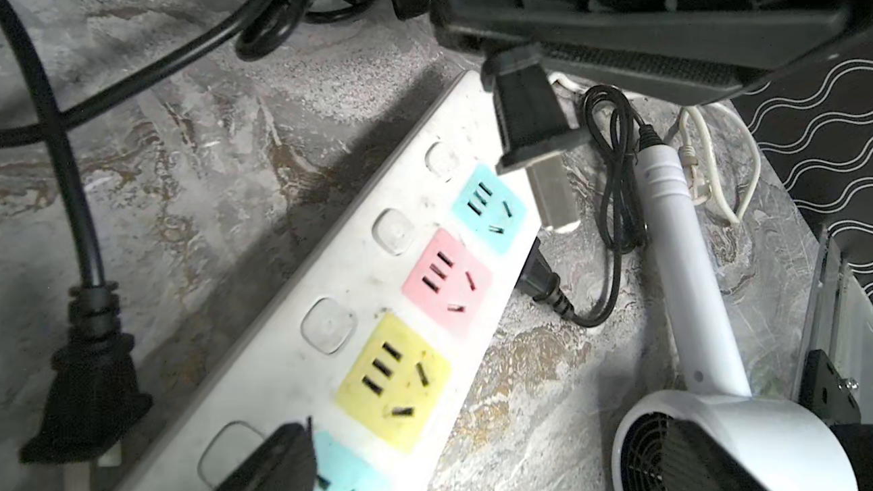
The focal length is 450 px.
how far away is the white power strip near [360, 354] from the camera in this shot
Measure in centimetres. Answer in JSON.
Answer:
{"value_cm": 15.6}
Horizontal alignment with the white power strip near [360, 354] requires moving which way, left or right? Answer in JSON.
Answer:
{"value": "left"}
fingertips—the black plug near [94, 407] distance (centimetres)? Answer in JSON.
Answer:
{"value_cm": 10.2}
